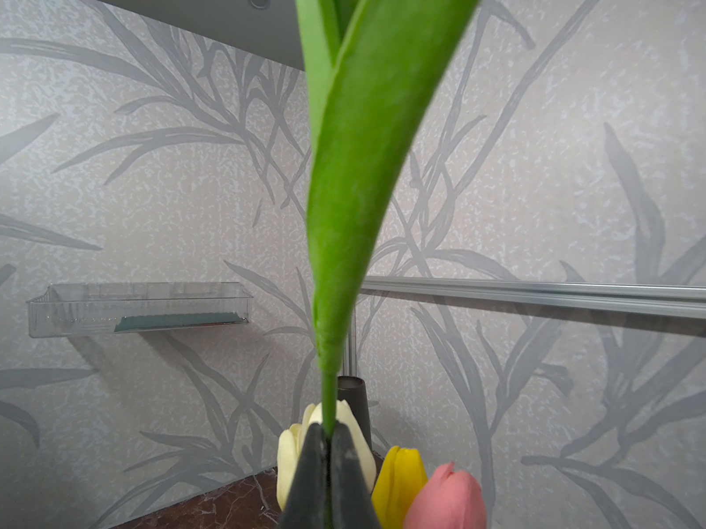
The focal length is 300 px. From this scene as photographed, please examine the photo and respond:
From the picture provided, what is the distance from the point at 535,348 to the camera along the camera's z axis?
488 millimetres

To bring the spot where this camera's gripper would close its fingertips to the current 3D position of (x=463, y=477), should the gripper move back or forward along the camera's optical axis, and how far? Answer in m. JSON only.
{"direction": "forward", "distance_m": 0.056}

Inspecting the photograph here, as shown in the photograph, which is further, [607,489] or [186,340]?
[186,340]

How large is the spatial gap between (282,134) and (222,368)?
573 millimetres

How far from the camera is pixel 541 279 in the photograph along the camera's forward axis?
0.479 meters

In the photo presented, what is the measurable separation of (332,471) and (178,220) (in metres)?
0.691

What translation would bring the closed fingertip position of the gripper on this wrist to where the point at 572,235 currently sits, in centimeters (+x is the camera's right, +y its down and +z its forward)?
(31.4, -8.9, 35.6)

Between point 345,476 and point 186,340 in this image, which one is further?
point 186,340

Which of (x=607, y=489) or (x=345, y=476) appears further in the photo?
(x=607, y=489)

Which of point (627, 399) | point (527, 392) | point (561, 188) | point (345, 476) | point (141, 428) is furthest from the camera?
point (141, 428)

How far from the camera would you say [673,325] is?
0.375 metres

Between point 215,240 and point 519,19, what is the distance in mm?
682

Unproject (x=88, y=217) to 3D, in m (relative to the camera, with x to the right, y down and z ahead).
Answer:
(-0.521, -0.087, 0.537)

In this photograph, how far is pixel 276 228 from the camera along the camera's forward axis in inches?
29.87

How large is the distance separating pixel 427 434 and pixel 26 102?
99.1cm

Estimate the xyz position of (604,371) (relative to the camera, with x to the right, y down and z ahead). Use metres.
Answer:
(0.326, 0.131, 0.424)

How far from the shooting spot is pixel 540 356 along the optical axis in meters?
0.483

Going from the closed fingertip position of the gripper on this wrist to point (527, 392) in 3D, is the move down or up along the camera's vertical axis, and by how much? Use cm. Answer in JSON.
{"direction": "down", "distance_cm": 13.9}

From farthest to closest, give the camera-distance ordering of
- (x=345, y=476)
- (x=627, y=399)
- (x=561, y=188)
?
(x=561, y=188) → (x=627, y=399) → (x=345, y=476)

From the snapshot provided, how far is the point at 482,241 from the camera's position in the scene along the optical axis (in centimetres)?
55.4

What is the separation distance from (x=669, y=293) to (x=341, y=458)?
432mm

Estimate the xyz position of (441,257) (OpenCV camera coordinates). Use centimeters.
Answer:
(17.4, -1.3, 62.4)

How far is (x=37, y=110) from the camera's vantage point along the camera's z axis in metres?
0.495

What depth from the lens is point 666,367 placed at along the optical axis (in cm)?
38.0

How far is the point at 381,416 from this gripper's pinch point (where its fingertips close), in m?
0.758

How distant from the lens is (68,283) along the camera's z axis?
0.519 metres

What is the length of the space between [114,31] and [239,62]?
252 mm
